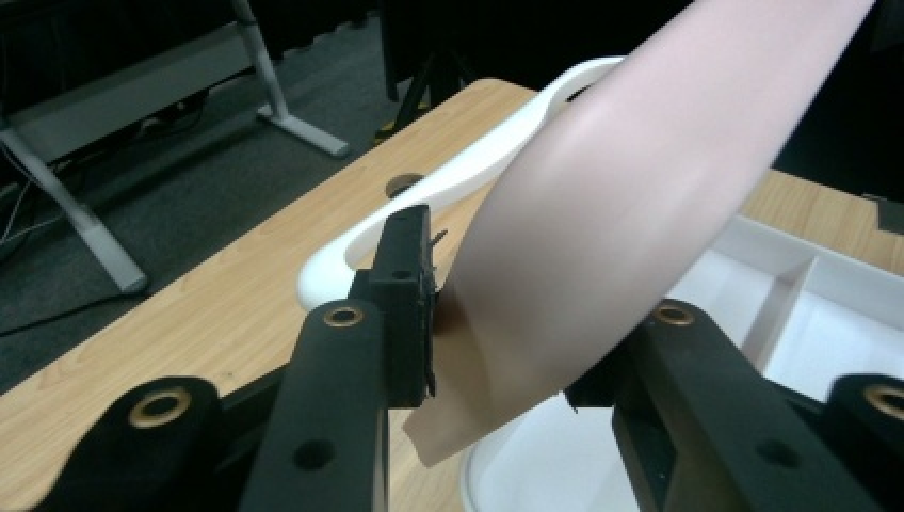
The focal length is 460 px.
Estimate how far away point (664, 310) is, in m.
0.082
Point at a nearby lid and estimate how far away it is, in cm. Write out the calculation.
Position in the image: (640, 193)
Edge pixels: (538, 135), (689, 267)
Size in pixels = sqrt((689 - 538)**2 + (267 - 135)**2) = 201 px
Actual size ~ 2.9 cm
Distance from the camera = focal length * actual size / size in pixels = 460 * 2.9 / 201 = 6.6 cm
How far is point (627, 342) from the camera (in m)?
0.081
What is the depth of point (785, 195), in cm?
46.1
